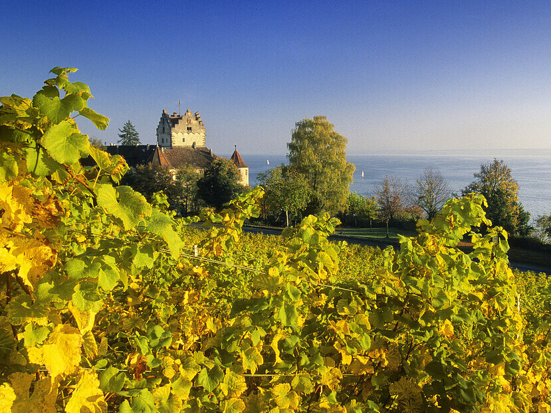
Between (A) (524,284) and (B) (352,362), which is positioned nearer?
(B) (352,362)

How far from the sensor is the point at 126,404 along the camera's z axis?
4.24 ft

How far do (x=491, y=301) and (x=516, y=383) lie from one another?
24.4 inches

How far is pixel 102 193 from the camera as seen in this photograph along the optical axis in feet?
3.62

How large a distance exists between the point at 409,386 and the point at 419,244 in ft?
2.94

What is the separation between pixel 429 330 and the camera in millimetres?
1984

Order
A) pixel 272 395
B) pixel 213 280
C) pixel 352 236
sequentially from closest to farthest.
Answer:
1. pixel 272 395
2. pixel 213 280
3. pixel 352 236

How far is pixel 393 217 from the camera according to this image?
35.6 m

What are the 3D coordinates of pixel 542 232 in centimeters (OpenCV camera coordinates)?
(2245, 217, 2781)

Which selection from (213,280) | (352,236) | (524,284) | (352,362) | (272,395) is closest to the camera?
(272,395)

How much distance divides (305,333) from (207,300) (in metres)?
2.04

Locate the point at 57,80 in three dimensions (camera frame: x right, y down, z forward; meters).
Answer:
(-0.67, -0.39, 1.17)

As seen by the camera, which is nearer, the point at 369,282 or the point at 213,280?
the point at 369,282

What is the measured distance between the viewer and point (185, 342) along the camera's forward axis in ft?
9.59

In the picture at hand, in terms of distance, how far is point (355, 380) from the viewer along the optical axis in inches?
84.6

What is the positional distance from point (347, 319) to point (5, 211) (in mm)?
1620

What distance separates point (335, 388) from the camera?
1.87 metres

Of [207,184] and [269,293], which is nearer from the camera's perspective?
[269,293]

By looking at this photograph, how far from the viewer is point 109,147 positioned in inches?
2194

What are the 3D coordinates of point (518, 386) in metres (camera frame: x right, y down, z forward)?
(1.79, 1.33, 2.46)

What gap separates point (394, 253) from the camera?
292 cm

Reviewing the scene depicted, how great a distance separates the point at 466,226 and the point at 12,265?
2351 mm

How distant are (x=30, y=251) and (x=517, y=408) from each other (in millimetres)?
2997
